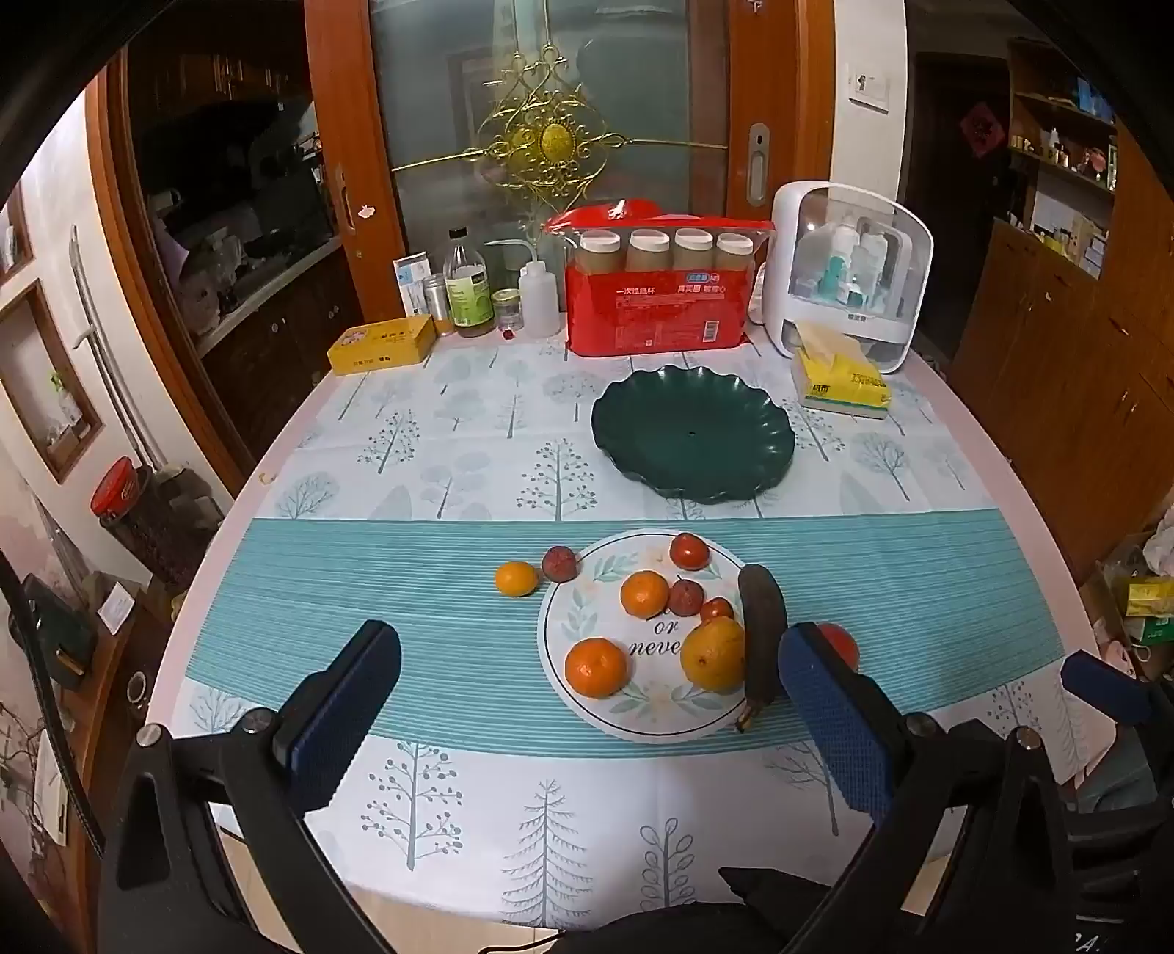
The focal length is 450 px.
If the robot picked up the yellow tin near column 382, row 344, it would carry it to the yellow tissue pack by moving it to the right in the frame.
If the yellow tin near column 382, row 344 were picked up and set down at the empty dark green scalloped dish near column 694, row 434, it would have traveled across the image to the right.
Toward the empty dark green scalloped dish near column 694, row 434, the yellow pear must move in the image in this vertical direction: up.
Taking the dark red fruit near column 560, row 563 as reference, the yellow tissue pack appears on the right side in the photo.
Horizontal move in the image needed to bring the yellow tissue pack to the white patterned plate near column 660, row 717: left.
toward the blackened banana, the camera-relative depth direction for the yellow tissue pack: closer
